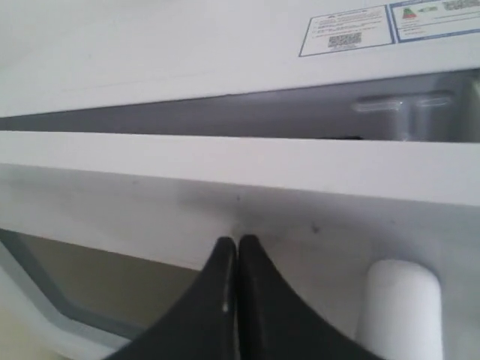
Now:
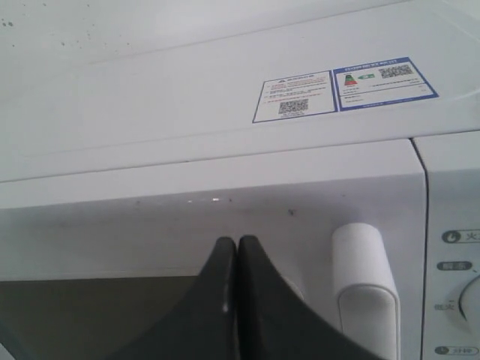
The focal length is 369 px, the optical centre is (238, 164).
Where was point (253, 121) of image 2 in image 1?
[300, 55]
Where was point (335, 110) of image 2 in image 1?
[393, 42]
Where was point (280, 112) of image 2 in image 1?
[329, 45]
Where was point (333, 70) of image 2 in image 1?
[389, 5]
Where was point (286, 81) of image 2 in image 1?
[335, 16]
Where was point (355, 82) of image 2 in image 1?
[415, 15]
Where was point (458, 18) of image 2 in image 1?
out of view
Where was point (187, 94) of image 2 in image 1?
[228, 32]
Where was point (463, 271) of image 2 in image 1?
out of view
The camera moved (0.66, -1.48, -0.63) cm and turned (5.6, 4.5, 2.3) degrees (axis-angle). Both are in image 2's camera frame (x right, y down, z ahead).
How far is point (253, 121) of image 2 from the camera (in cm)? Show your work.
Match in image 1: (300, 55)
Lens distortion: small
Without the rotation = (300, 55) rotated by (-5.6, -4.5, -2.3) degrees = (266, 92)
Parallax in y = 92 − 121 = -29 px
Pixels from centre = 92 − 164 = -72 px
Depth = (focal length × move down − pixels from centre × move ahead) / parallax = (369 × (-1.48) − (-72) × (-0.63)) / (-29) = (-546.12 − 45.36) / (-29) = -591.48 / (-29) = 20.4 cm
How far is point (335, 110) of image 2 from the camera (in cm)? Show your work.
Match in image 1: (393, 42)
Lens distortion: small
Without the rotation = (393, 42) rotated by (-5.6, -4.5, -2.3) degrees = (352, 79)
Parallax in y = 79 − 110 = -31 px
Pixels from centre = 79 − 164 = -85 px
Depth = (focal length × move down − pixels from centre × move ahead) / parallax = (369 × (-1.48) − (-85) × (-0.63)) / (-31) = (-546.12 − 53.55) / (-31) = -599.67 / (-31) = 19.3 cm
